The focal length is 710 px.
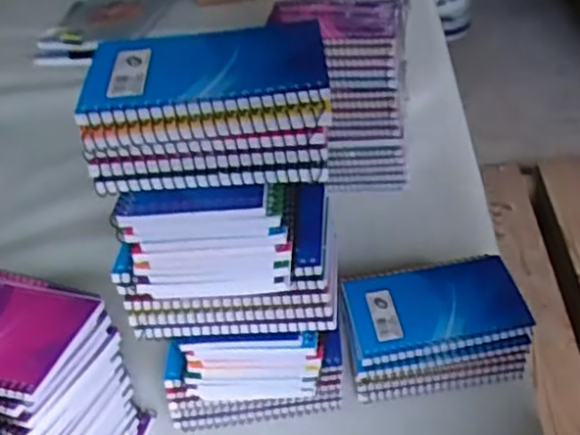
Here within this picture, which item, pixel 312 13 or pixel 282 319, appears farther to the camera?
pixel 312 13

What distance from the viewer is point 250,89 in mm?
362

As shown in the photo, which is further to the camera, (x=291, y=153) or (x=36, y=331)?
(x=36, y=331)

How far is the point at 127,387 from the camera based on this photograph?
0.522 meters

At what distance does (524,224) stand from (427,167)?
3.152ft

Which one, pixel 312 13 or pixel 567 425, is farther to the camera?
pixel 567 425

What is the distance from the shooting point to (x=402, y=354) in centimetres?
51.3

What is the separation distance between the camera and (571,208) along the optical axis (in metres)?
1.660

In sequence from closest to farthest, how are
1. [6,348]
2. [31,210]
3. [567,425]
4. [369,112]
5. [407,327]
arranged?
[6,348] < [407,327] < [369,112] < [31,210] < [567,425]

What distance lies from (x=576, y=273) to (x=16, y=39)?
1193mm

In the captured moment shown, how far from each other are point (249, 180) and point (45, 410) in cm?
20.1

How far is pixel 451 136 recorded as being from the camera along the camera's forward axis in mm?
837

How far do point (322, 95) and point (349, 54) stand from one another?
32.4 cm

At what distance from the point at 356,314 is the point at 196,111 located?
238 millimetres

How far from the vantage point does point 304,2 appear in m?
0.744

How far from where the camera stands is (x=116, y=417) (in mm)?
517

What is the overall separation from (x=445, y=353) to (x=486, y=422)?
0.063 metres

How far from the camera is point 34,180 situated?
84.1 cm

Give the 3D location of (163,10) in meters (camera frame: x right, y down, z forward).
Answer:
(-0.218, -0.357, 1.239)

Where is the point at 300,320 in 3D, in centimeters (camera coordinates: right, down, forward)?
(0.7, 6.6, 44.9)

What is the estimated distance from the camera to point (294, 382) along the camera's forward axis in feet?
1.579

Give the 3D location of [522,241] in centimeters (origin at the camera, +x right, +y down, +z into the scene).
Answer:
(53.3, 5.5, 160.5)

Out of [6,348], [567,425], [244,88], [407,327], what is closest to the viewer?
[244,88]
